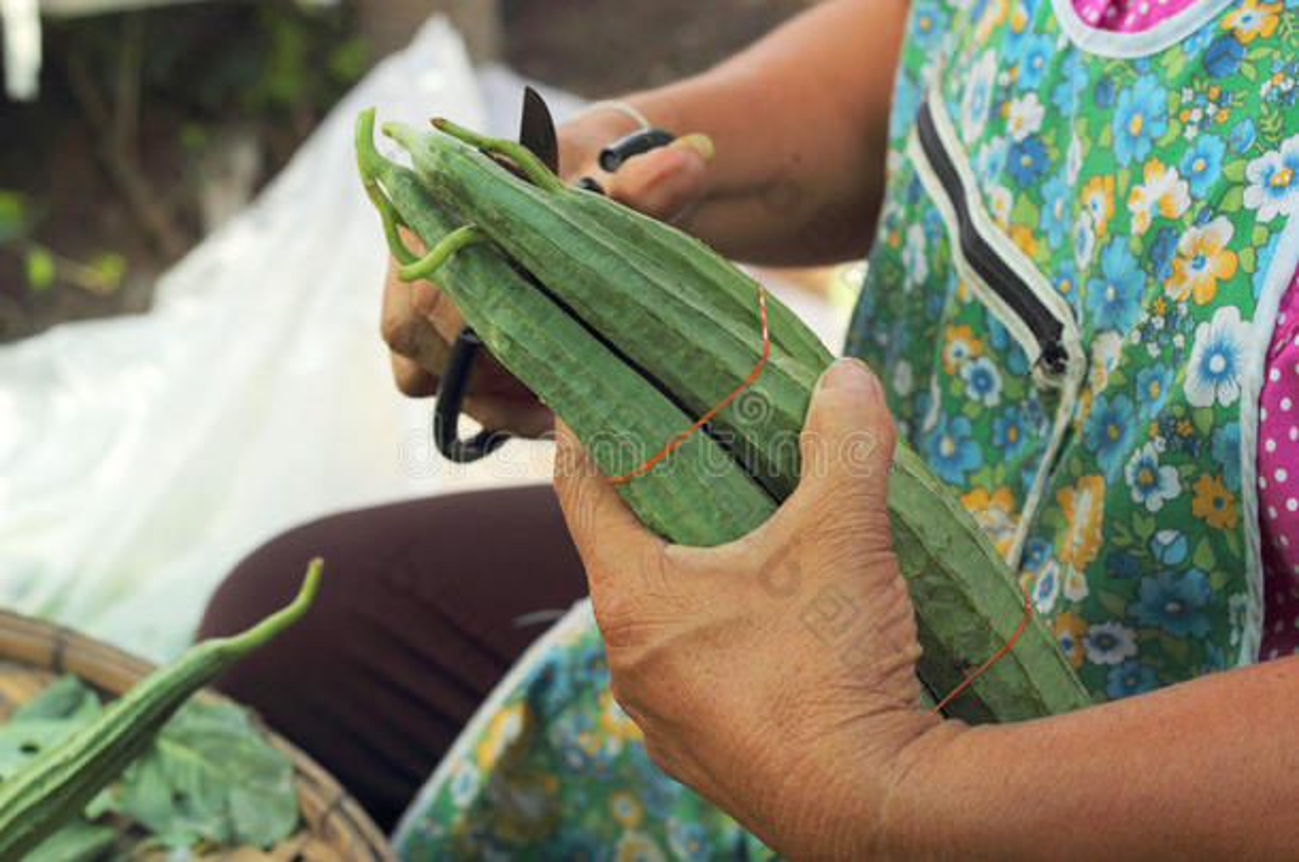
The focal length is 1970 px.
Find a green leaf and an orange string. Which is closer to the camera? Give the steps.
Green leaf: pixel (211, 782), depth: about 78.9 cm
Orange string: pixel (714, 409), depth: about 63.9 cm
Depths: 63.9 < 78.9
Closer: orange string
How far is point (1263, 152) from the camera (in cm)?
65.8
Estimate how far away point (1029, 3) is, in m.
0.76
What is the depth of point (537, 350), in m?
0.64
